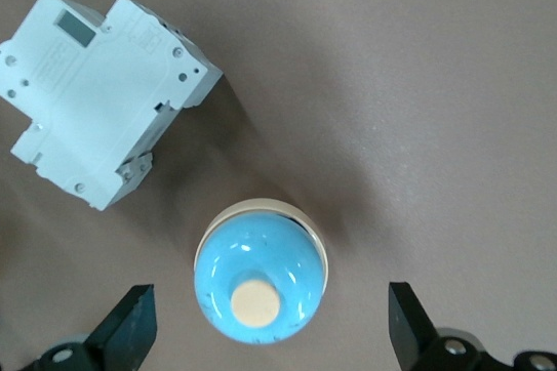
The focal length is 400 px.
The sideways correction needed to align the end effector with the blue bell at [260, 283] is 4 mm to the left.
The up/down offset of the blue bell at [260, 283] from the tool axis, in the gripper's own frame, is 5 mm up.
